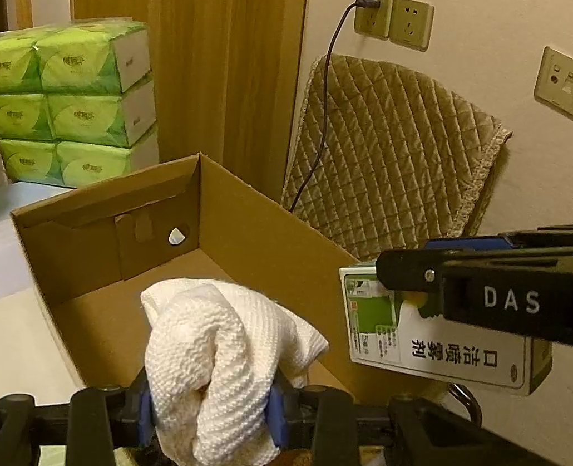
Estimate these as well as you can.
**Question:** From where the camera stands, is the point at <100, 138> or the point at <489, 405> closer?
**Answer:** the point at <100, 138>

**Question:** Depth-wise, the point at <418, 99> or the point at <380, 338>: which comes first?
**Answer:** the point at <380, 338>

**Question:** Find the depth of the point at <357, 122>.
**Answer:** 77.2 centimetres

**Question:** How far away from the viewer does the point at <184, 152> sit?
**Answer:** 81.1 centimetres

